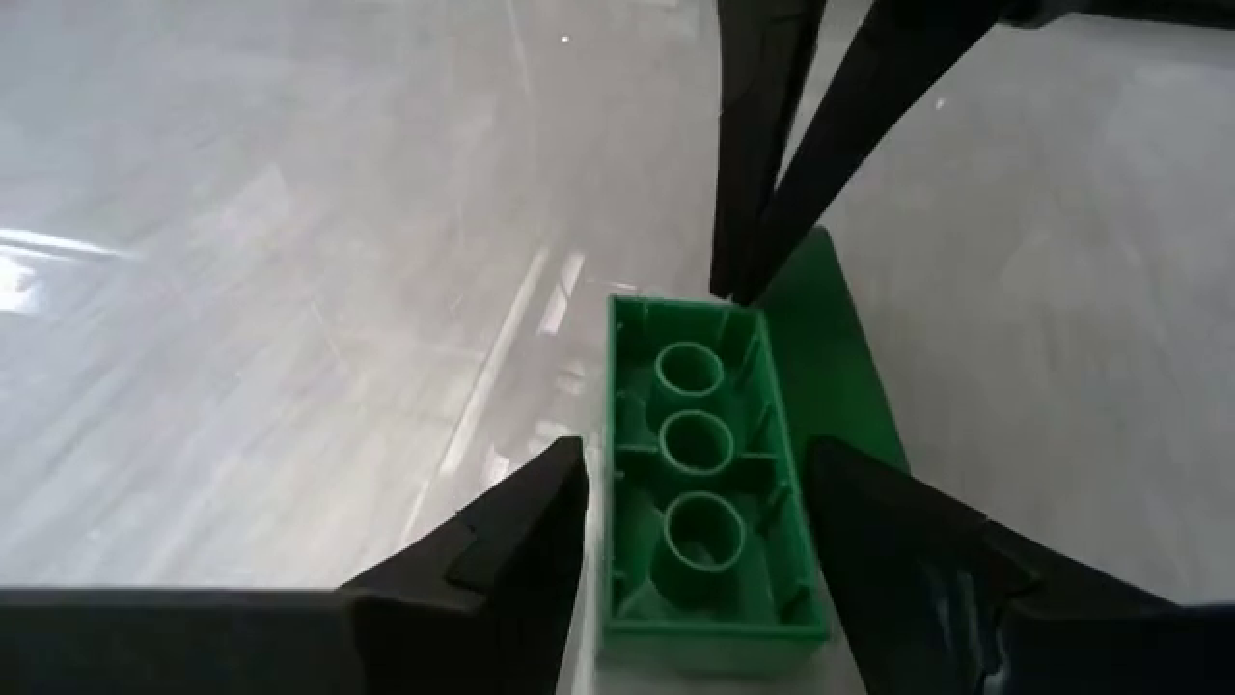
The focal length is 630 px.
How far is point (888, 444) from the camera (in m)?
0.118
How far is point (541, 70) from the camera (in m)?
0.230
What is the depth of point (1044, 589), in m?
0.056
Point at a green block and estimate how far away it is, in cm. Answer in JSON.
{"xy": [709, 591], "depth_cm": 9.3}
